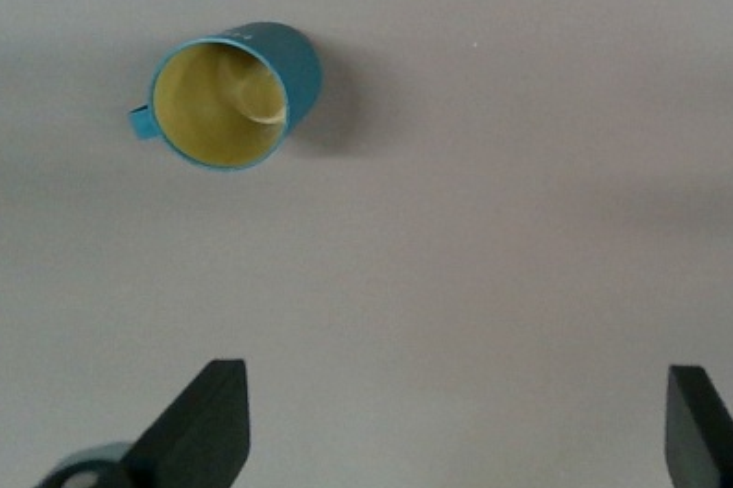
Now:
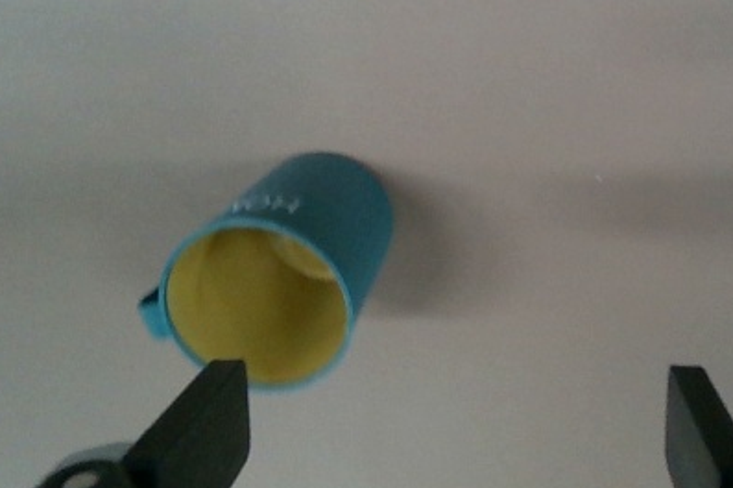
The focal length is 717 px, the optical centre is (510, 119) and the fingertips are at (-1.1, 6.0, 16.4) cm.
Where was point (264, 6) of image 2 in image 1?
out of view
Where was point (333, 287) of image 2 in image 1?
[277, 102]
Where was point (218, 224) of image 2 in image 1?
[195, 41]
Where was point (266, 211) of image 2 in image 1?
[229, 36]
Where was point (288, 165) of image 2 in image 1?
[241, 25]
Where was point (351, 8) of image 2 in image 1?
out of view
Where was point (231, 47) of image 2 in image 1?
out of view
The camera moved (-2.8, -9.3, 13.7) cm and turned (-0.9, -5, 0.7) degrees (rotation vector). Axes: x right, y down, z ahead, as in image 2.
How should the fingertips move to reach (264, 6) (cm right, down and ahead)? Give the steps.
In image 1: out of view, so can't triangulate
Depth by eye ≈ 35.7 cm
Right of the camera = (x − centre x) × depth ÷ focal length = (264 − 510) × 35.7 ÷ 717 = -12.2 cm
Down from the camera = (y − centre y) × depth ÷ focal length = (6 − 119) × 35.7 ÷ 717 = -5.6 cm
From the fingertips = (right, down, depth) − fingertips = (-12.2, -5.6, 35.7) − (-1.1, 6.0, 16.4) = (-11.1, -11.6, 19.3) cm
If I closed now, would that point be between the fingertips? no
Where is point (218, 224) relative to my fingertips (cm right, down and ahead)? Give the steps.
In image 1: (195, 41)
Lens distortion: small
Corrected for the turn = (195, 41) rotated by (0.9, 5, -0.7) degrees = (266, 36)
Shift in y = 36 − 224 = -188 px
Pixels from centre = 36 − 119 = -83 px
Depth = (focal length × move down − pixels from centre × move ahead) ÷ shift = (717 × (-9.3) − (-83) × 13.7) ÷ (-188) = (-6668.1 − (-1137.1)) ÷ (-188) = -5531 ÷ (-188) = 29.4 cm
Right of the camera = (x − centre x) × depth ÷ focal length = (218 − 510) × 29.4 ÷ 717 = -12.0 cm
Down from the camera = (y − centre y) × depth ÷ focal length = (224 − 119) × 29.4 ÷ 717 = 4.3 cm
From the fingertips = (right, down, depth) − fingertips = (-12.0, 4.3, 29.4) − (-1.1, 6.0, 16.4) = (-10.9, -1.7, 13.0) cm
If I closed now, would that point be between the fingertips? no
